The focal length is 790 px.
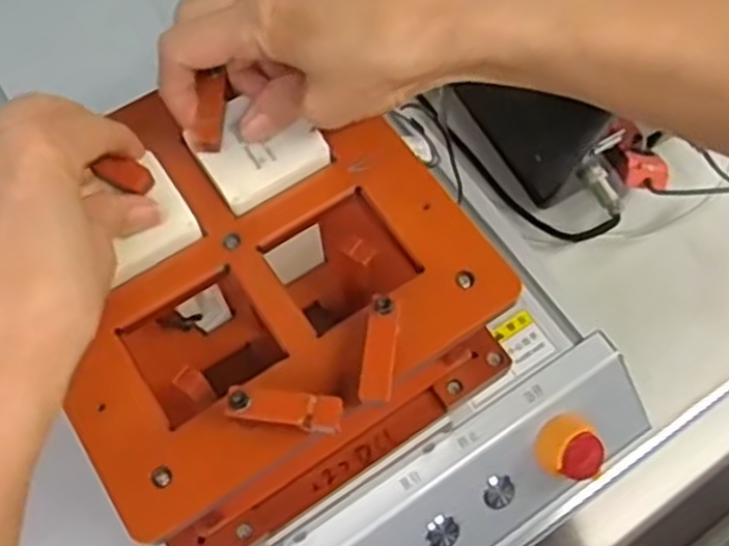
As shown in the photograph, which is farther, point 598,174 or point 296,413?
point 598,174

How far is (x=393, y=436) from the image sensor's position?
16.39 inches

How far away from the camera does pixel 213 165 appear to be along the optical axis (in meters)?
0.359

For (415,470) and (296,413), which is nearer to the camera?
(296,413)

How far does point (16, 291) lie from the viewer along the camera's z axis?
255mm

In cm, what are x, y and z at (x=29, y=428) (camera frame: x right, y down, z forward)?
(-10.3, 4.8, 24.7)

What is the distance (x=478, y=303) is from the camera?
34.9 cm

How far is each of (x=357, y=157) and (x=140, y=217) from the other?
102mm

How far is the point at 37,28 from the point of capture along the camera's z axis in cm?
55.9

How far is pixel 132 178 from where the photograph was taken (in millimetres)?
344

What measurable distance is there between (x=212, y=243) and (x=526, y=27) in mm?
163

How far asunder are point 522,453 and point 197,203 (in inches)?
9.81

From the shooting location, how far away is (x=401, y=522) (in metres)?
0.458

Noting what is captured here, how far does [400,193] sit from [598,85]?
102 millimetres

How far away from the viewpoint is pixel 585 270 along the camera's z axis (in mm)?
677

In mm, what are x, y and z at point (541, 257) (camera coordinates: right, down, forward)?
(154, -14, 682)

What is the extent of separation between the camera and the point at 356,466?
0.411m

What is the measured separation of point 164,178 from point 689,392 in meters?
0.497

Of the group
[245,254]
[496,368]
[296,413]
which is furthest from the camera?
[496,368]

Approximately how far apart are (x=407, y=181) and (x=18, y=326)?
180 mm

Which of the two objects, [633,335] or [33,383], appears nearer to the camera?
[33,383]

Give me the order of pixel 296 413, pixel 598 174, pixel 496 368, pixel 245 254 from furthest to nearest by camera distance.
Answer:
pixel 598 174
pixel 496 368
pixel 245 254
pixel 296 413

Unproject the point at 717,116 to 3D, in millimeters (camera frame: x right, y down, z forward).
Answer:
(130, -58, 287)
